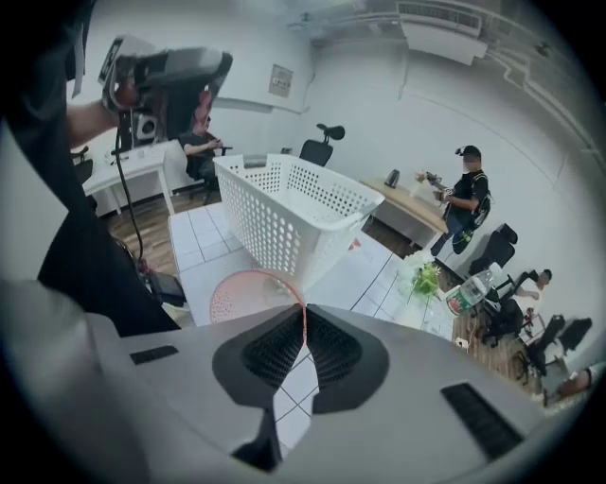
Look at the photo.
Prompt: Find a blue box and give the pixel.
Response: This photo doesn't show any blue box.

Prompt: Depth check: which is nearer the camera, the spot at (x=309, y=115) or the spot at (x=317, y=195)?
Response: the spot at (x=317, y=195)

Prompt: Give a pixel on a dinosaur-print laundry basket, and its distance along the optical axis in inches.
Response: There isn't a dinosaur-print laundry basket in this view.

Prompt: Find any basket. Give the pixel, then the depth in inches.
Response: (x=285, y=226), 7.5 inches

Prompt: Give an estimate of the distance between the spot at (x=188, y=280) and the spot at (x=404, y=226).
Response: 108.2 inches

